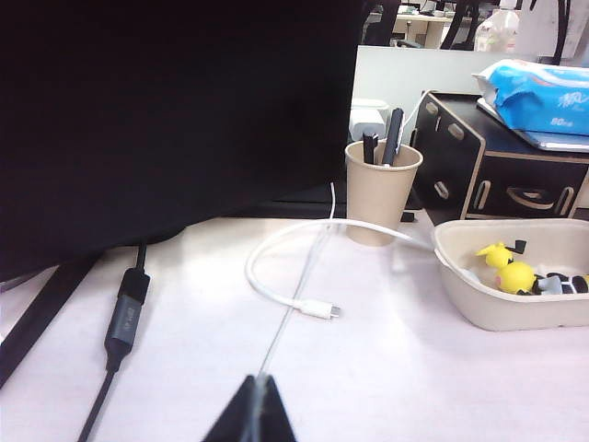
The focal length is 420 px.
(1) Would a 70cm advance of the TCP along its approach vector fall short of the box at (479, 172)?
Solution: no
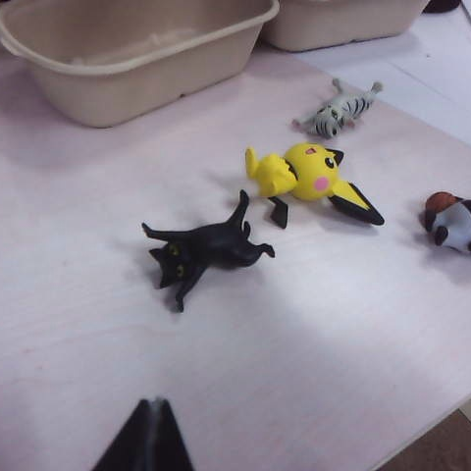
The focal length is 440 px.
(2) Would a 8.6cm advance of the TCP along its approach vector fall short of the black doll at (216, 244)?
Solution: yes
